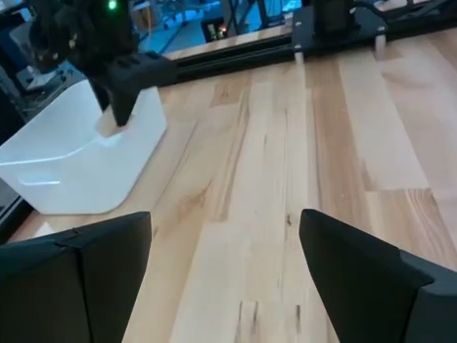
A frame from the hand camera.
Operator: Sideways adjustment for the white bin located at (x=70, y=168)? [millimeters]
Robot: Estimate: 126 mm to the left.
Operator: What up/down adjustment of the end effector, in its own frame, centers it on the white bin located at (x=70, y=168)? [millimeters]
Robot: It's 43 mm down in the gripper's frame.
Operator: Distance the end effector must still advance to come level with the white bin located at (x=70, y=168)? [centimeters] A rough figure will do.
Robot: Around 18 cm to go.
